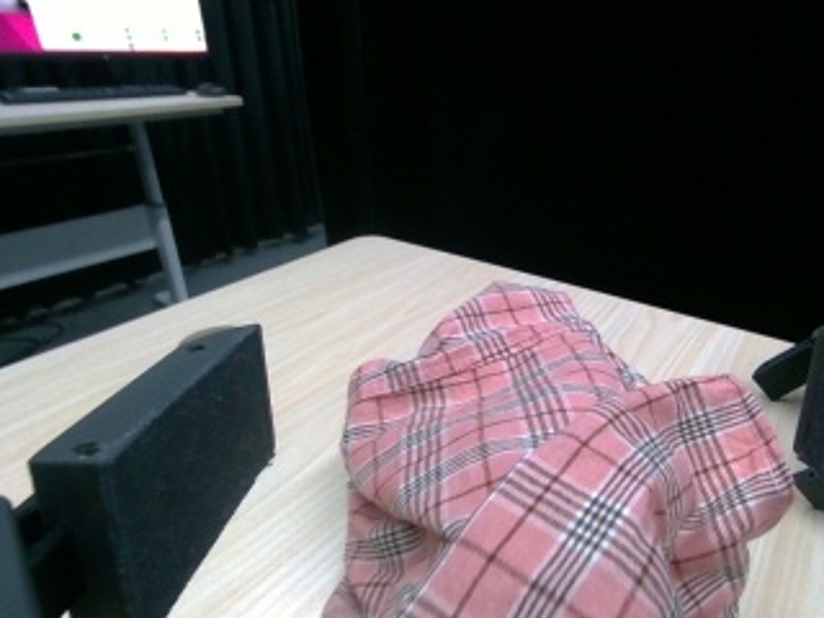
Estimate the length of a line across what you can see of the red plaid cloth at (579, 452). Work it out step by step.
Real size ≈ 17.1 cm
Edges: (344, 447), (782, 457)
Size in the image = sqrt((782 - 344)^2 + (457 - 447)^2) = 438 px
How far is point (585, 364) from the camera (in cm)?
23.5
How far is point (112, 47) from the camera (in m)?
1.646
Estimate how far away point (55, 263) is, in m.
1.733
